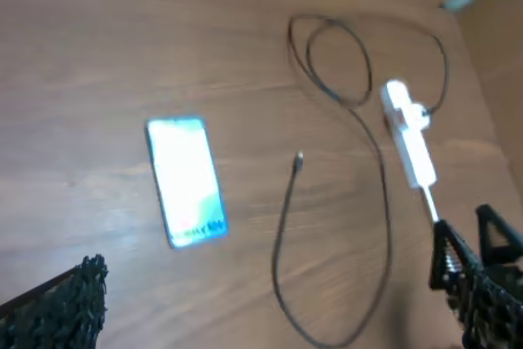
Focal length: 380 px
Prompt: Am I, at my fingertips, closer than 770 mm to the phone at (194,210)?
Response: yes

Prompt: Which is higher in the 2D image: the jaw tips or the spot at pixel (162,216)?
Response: the spot at pixel (162,216)

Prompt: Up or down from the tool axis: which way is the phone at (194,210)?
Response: down

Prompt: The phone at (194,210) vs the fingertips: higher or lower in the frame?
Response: higher

